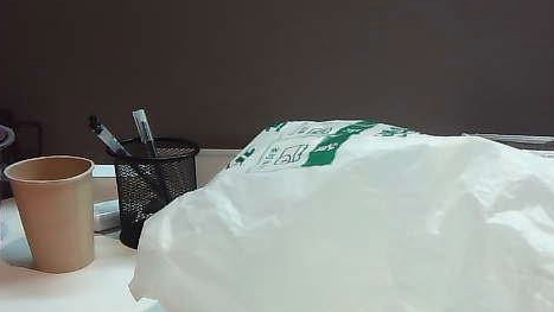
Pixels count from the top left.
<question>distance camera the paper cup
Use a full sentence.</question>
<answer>Looking through the camera, the paper cup is about 0.472 meters away.</answer>
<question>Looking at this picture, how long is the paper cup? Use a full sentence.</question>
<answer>Taking its longest dimension, the paper cup measures about 0.110 meters.</answer>
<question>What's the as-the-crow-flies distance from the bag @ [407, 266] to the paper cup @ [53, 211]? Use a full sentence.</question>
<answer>From the bag to the paper cup it is 0.327 meters.</answer>
